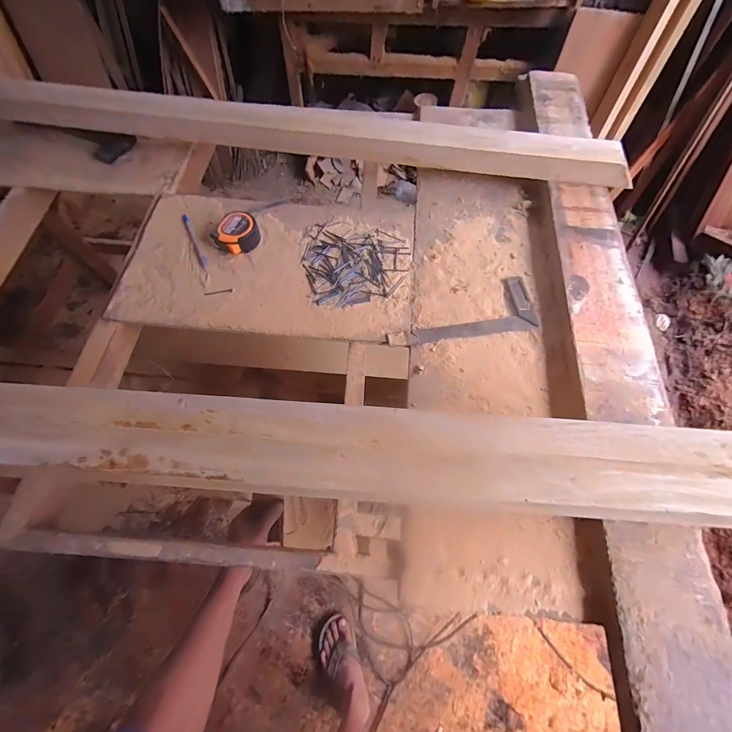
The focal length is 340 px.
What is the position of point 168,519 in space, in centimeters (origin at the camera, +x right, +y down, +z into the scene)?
(-68.3, 53.0, 116.9)

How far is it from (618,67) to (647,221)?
0.651 meters

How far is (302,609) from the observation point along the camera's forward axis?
106.8cm

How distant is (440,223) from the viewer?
2.183 ft

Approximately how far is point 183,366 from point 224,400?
51.5 centimetres

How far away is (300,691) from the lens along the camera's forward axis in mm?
990

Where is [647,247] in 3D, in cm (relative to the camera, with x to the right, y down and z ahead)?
(139.1, -58.4, 167.2)

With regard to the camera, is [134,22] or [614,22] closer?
[614,22]

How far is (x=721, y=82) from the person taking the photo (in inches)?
53.67

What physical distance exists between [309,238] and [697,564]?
28.86 inches

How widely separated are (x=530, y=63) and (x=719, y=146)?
2.886 feet

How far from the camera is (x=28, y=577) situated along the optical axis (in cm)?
109.4

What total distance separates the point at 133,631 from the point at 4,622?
40.5cm

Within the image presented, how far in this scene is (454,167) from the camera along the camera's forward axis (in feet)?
2.358

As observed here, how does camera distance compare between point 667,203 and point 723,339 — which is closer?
point 723,339

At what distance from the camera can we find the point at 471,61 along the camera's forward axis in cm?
144.1

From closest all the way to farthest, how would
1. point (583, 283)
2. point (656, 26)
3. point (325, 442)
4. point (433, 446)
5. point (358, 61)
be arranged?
point (325, 442) < point (433, 446) < point (583, 283) < point (656, 26) < point (358, 61)

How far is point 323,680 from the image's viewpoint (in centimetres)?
98.9

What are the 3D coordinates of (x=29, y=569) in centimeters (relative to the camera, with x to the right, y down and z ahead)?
(-109.4, 66.3, 110.1)

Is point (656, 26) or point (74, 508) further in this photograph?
point (656, 26)

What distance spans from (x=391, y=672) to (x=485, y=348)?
3.347ft

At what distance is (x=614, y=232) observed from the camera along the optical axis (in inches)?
24.19

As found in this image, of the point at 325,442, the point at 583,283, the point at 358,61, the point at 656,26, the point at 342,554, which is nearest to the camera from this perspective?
the point at 325,442
